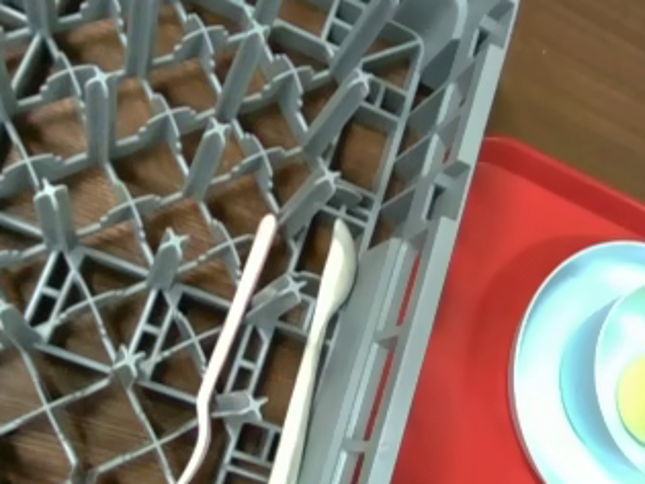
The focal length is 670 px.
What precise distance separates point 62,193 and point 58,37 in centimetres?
12.8

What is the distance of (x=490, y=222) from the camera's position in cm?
42.3

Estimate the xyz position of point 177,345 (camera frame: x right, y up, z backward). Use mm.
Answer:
(-74, -53, -333)

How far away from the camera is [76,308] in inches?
12.47

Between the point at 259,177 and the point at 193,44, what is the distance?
78mm

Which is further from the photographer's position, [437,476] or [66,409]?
[437,476]

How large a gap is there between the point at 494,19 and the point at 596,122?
16.4 cm

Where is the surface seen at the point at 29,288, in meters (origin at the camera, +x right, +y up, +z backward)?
(-0.146, -0.023, -0.323)

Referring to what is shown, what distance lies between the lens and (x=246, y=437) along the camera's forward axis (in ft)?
1.104

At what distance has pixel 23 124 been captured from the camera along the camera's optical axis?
13.51 inches

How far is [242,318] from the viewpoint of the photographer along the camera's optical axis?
1.113 feet

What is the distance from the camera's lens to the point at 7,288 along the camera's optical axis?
0.318m

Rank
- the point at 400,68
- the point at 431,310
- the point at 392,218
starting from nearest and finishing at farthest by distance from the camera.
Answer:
1. the point at 431,310
2. the point at 392,218
3. the point at 400,68

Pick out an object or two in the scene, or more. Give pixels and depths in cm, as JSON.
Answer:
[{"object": "white fork", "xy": [218, 361], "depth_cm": 32.4}]

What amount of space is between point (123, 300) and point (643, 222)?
13.34 inches

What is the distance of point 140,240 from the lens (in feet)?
1.121

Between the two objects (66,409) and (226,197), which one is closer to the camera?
(66,409)

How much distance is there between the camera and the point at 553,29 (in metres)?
0.485
